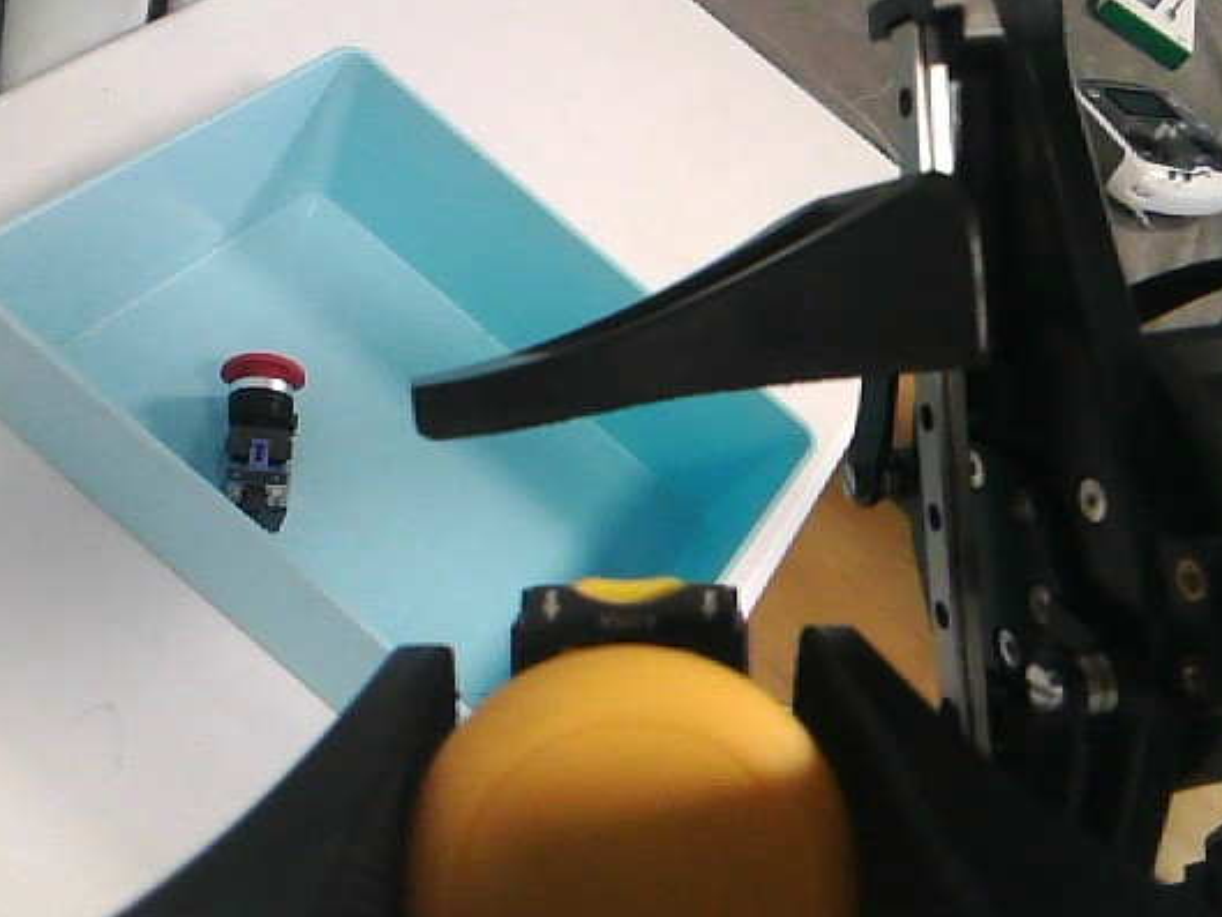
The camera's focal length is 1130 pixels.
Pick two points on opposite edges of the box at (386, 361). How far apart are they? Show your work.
True size ≈ 24.7 cm
Endpoints: (195, 585), (530, 194)
Apparent size = √((530 - 195)² + (585 - 194)²) = 515 px
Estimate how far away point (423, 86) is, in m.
0.721
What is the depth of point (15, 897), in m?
0.418
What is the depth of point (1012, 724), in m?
0.169
